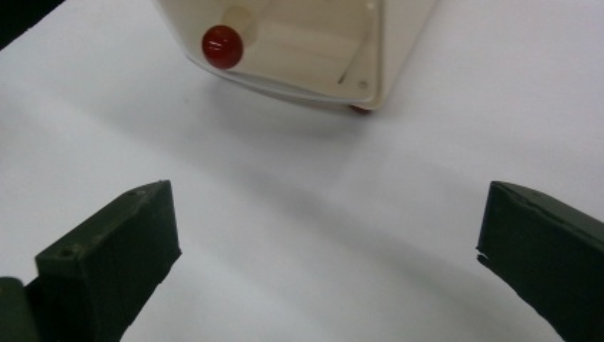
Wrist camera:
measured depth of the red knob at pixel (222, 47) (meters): 0.129
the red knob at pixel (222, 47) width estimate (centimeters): 1.7
